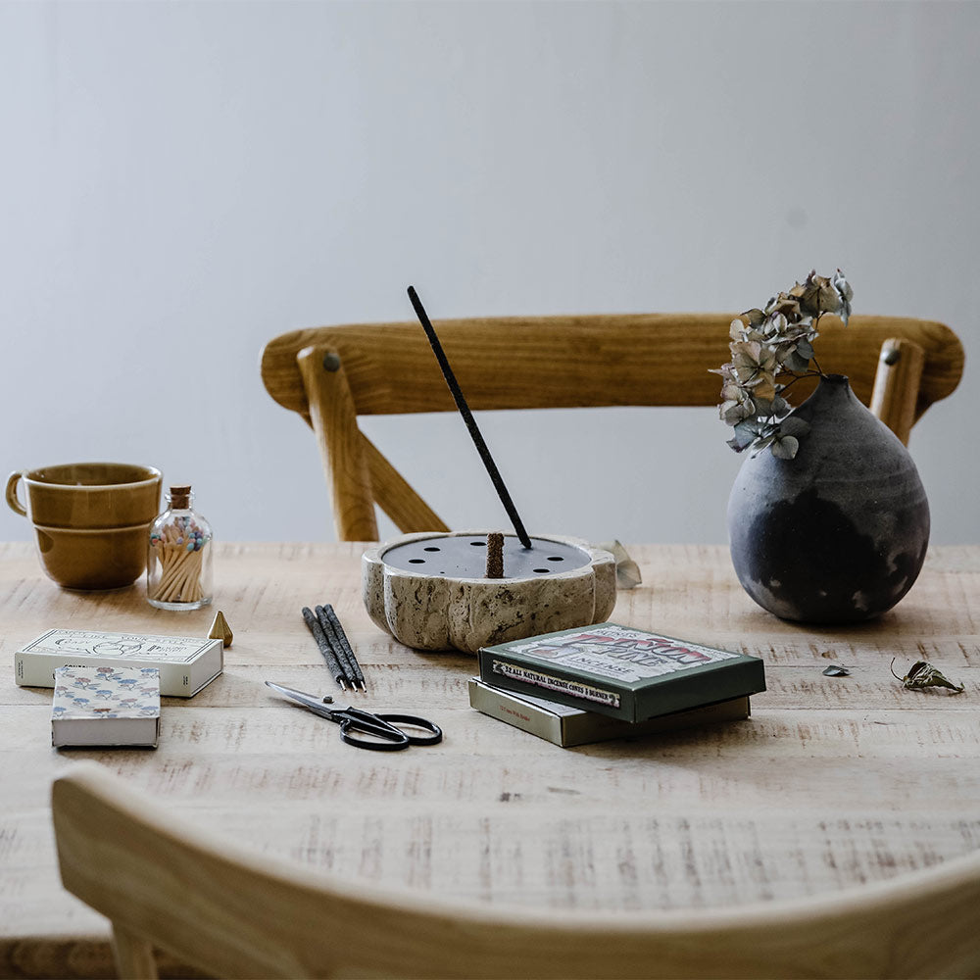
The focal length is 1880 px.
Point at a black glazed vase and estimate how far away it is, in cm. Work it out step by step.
Position in the image: (830, 515)
Opposite edges: (805, 621), (846, 378)
Size in pixels = sqrt((846 - 805)^2 + (621 - 378)^2) = 246 px
Physical size: about 14.4 cm
Distance from the camera = focal length * physical size / size in pixels = 1880 * 14.4 / 246 = 110.0 cm
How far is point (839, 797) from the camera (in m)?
0.878
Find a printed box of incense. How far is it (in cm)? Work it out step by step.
Position in the image: (620, 671)
Opposite edges: (479, 661), (763, 679)
Size in pixels = sqrt((763 - 479)^2 + (679 - 661)^2) = 285 px
Physical size: about 14.4 cm
Distance from the camera = focal length * physical size / size in pixels = 1880 * 14.4 / 285 = 95.0 cm
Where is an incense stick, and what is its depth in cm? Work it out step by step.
Position in the image: (469, 419)
Opposite edges: (409, 286), (528, 547)
Size in pixels = sqrt((528 - 409)^2 + (547 - 286)^2) = 287 px
Physical size: about 17.2 cm
Distance from the camera = focal length * physical size / size in pixels = 1880 * 17.2 / 287 = 112.7 cm
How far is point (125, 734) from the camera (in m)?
0.922
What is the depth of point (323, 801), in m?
0.871
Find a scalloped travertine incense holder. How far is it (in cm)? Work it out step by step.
Position in the image: (478, 602)
Opposite edges: (363, 590), (613, 586)
Size in pixels = sqrt((613 - 363)^2 + (590 - 586)^2) = 250 px
Physical size: about 14.1 cm
Distance from the camera = focal length * physical size / size in pixels = 1880 * 14.1 / 250 = 106.0 cm
